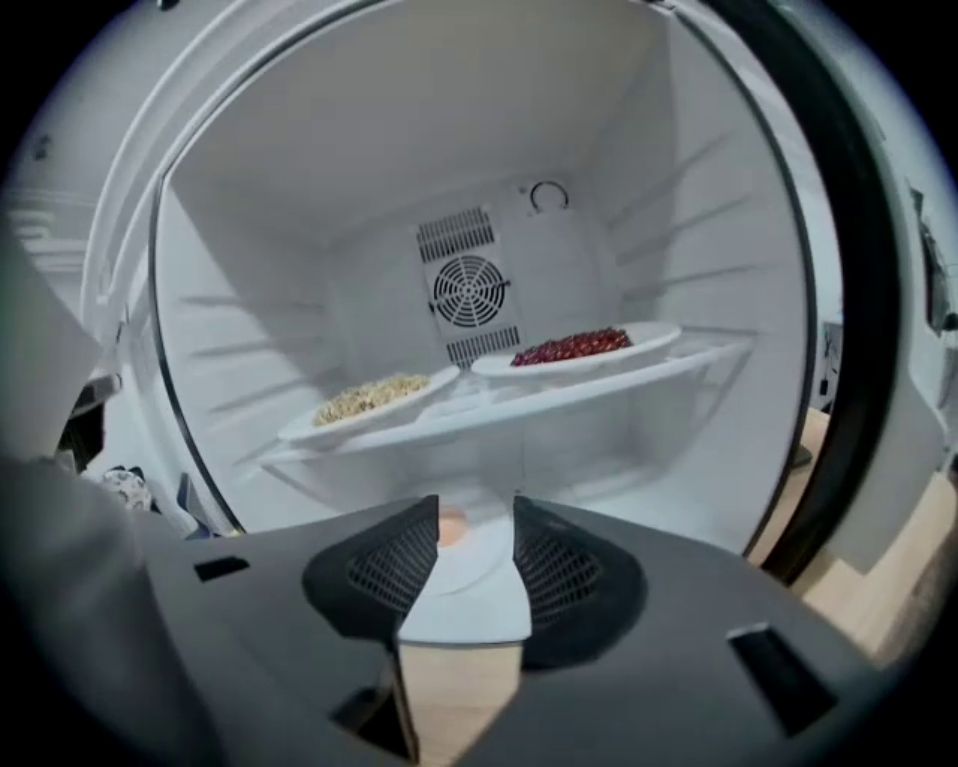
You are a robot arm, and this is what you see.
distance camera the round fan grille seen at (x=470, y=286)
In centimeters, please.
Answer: 24.7 cm.
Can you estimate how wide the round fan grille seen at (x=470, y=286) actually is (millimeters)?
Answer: 82 mm.
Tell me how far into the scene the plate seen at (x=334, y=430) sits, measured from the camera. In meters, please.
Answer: 0.109 m.
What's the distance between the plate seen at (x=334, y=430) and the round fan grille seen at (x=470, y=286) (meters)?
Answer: 0.207 m.
